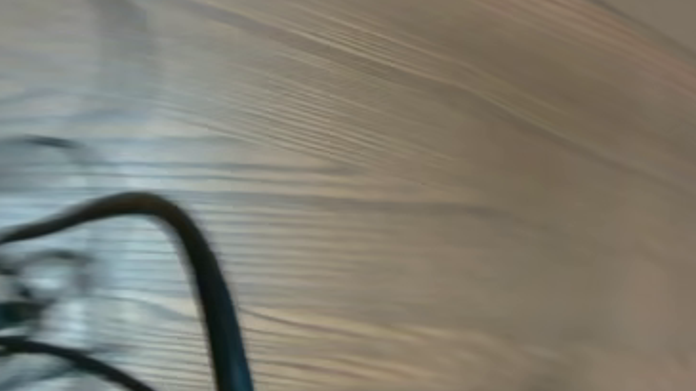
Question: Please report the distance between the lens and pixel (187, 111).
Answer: roughly 17.0 in

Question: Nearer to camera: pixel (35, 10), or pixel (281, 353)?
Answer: pixel (35, 10)

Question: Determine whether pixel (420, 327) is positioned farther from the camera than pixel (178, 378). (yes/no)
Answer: yes

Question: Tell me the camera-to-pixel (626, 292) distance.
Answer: roughly 28.0 in

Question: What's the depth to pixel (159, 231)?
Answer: roughly 16.0 in

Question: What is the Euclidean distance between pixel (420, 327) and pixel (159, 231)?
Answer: roughly 9.6 in

